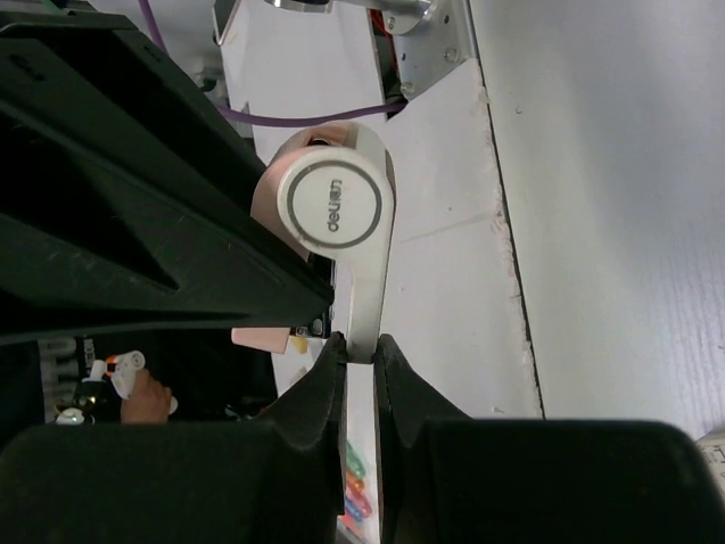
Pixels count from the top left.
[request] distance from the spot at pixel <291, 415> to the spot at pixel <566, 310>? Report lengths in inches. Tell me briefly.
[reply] ~11.1 in
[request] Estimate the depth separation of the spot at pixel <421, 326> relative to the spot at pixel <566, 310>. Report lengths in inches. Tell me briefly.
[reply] Approximately 5.5 in.
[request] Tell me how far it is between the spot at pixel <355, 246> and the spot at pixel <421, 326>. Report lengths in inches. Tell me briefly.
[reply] Roughly 14.2 in.
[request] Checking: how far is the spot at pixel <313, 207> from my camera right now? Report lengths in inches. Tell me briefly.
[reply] Approximately 3.9 in.
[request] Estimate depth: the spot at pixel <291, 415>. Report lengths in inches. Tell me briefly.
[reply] Somewhere near 3.2 in.
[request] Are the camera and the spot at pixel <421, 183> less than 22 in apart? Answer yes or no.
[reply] yes
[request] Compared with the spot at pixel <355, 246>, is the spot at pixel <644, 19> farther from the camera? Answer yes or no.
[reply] yes
